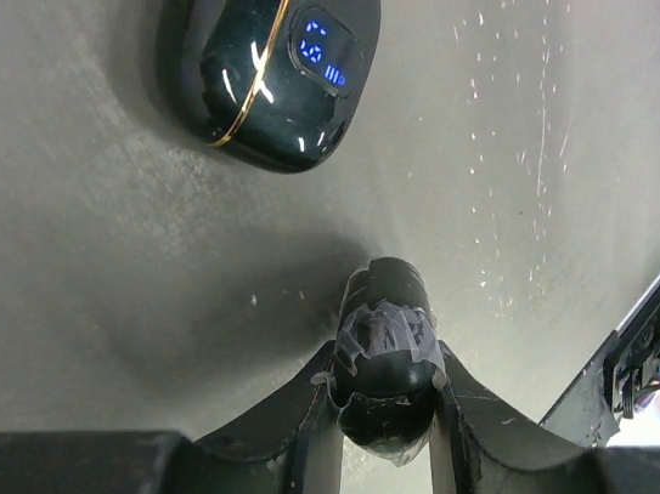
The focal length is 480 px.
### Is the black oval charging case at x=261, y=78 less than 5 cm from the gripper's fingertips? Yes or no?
no

